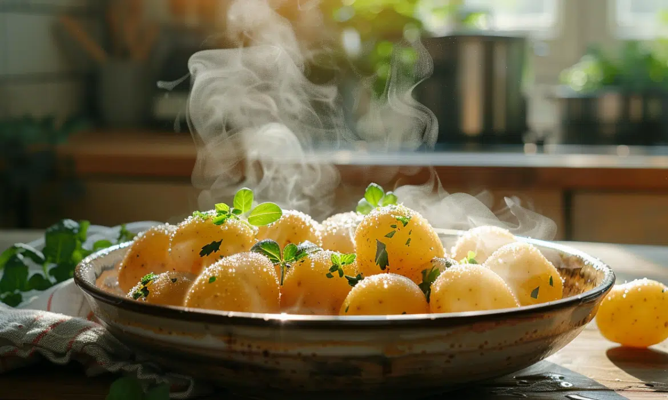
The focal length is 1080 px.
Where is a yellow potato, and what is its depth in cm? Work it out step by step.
Position in the image: (237, 286)
Opposite edges: (188, 291), (278, 282)
Size in pixels = √((278 − 188)² + (291 − 282)²) = 90 px
Physical size ≈ 5.0 cm
Distance = focal length × physical size / size in pixels = 1080 × 5.0 / 90 = 60.0 cm
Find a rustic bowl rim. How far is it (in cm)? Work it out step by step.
Position in the image: (350, 322)
Opposite edges: (82, 290), (611, 286)
Size in pixels = √((611 − 82)² + (290 − 286)²) = 529 px
Physical size ≈ 27.2 cm
Distance = focal length × physical size / size in pixels = 1080 × 27.2 / 529 = 55.5 cm
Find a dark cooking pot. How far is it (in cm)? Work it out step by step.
Position in the image: (477, 87)
Opposite edges: (461, 34), (493, 141)
Size in pixels = √((493 − 461)² + (141 − 34)²) = 112 px
Physical size ≈ 18.7 cm
Distance = focal length × physical size / size in pixels = 1080 × 18.7 / 112 = 180.3 cm
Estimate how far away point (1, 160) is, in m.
2.017
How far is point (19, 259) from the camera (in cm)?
83.5
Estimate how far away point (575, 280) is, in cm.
70.8
